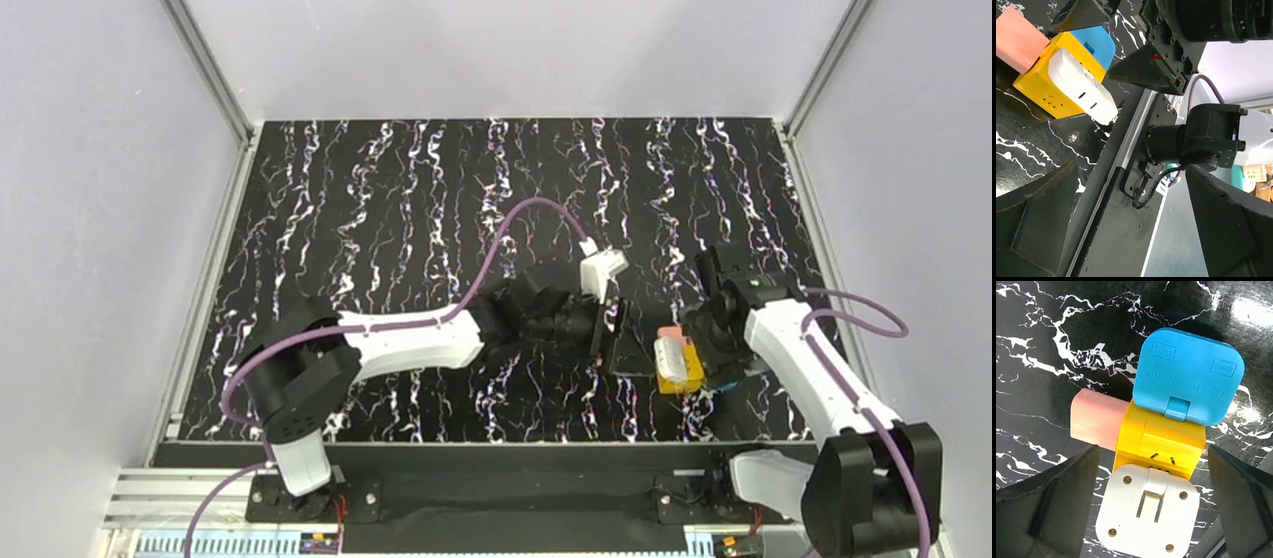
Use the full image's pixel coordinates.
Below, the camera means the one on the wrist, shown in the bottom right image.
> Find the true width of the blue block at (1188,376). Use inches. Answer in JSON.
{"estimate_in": 2.5}
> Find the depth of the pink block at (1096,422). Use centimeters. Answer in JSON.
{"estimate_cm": 17.7}
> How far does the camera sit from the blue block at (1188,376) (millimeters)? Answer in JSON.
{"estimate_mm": 142}
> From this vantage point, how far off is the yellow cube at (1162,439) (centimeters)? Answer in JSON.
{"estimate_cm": 15.1}
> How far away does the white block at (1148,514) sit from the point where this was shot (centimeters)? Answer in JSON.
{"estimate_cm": 15.1}
